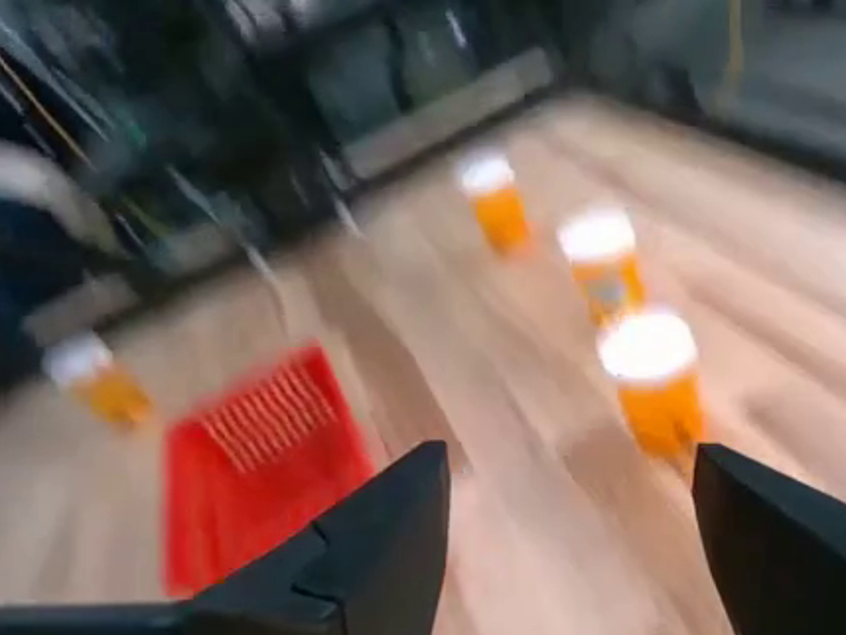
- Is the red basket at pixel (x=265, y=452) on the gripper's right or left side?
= left
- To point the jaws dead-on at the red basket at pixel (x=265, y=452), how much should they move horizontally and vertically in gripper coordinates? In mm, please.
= left: 186, then down: 161
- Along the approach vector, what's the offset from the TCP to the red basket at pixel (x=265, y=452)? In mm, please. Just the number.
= 293
